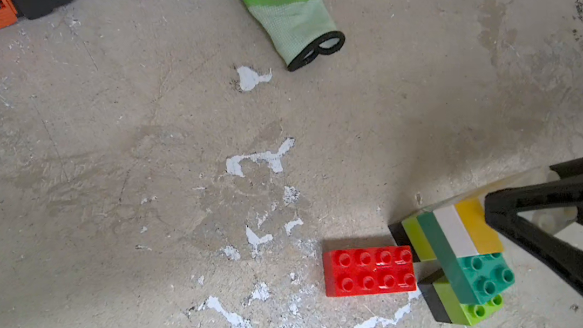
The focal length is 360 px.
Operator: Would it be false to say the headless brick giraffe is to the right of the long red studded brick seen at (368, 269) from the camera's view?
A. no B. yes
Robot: A. no
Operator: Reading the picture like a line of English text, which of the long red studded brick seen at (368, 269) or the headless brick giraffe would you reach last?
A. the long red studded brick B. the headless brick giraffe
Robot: B. the headless brick giraffe
